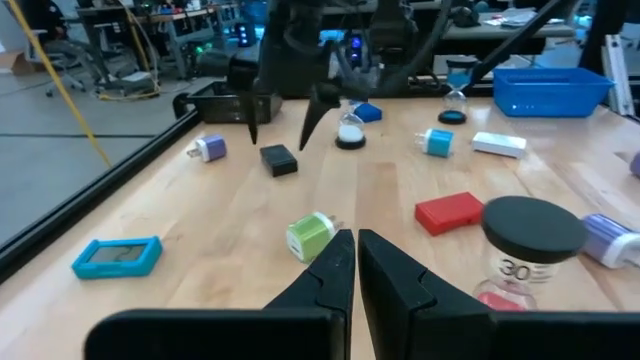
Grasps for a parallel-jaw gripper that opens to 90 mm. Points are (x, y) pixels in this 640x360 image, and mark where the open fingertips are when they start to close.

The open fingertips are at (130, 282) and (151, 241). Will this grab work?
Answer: Yes

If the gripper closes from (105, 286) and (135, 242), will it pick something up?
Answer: Yes

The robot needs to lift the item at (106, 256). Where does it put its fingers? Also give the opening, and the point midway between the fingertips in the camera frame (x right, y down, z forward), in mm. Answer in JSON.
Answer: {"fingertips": [[101, 294], [122, 236]], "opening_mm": 75, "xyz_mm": [-188, 70, 288]}

